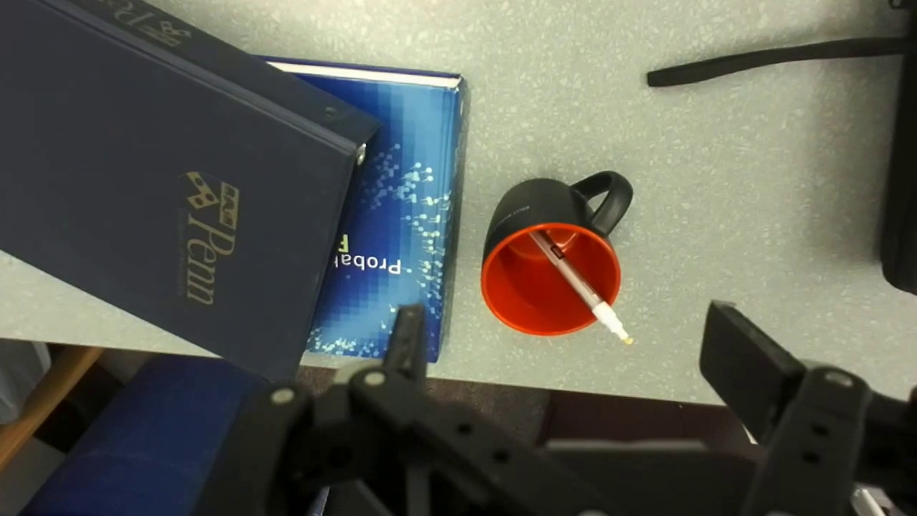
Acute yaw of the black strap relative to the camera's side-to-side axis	12°
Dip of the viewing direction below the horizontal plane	56°
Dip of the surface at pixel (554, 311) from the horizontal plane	90°
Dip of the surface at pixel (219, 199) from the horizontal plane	13°
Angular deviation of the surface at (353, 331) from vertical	89°
